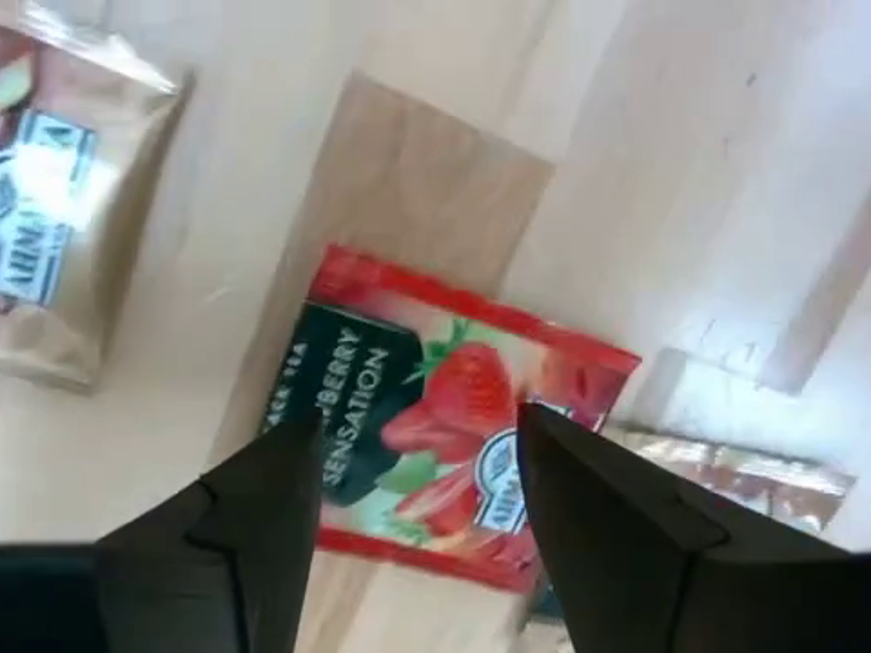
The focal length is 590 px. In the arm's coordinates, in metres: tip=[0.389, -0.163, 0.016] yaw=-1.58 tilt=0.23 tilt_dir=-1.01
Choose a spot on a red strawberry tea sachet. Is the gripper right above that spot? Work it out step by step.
Red strawberry tea sachet: at (416, 361)
Where the gripper would land: (404, 407)
Gap right in the image: about 0.002 m
Gap up in the image: about 0.010 m
Image right, in the arm's axes = (cos(yaw), sin(yaw)) = (cos(-1.58), sin(-1.58)) = (-0.009, -1.000)
Image up, in the arm's axes = (-sin(yaw), cos(yaw)) = (1.000, -0.009)
Move = gap right * image right + gap up * image up = 0.002 * (-0.009, -1.000) + 0.010 * (1.000, -0.009) = (0.010, -0.002) m
Target = tip + move = (0.389, -0.163) + (0.010, -0.002) = (0.399, -0.165) m
Distance to move = sqrt(0.010^2 + (-0.002)^2) = 0.010 m
Lined up (within 0.02 m)? 0.010 < 0.02, so yes
